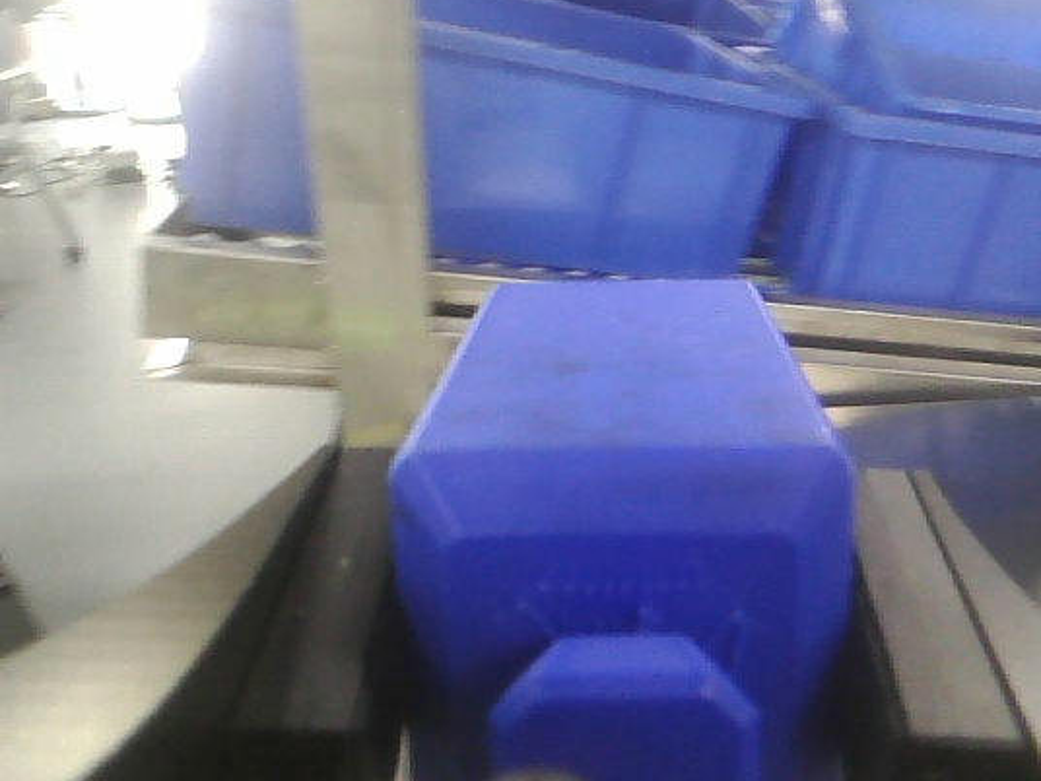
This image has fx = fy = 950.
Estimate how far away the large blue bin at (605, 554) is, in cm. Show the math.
Actual span ≈ 4.3 cm
Edges: (395, 554), (851, 554)
Span in pixels = 851 - 395 = 456 px
Distance from the camera = focal length × actual span / span in pixels = 950 × 4.3 / 456 = 9.0 cm
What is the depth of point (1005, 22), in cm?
100.9
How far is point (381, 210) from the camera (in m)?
0.590
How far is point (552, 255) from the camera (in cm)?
76.9
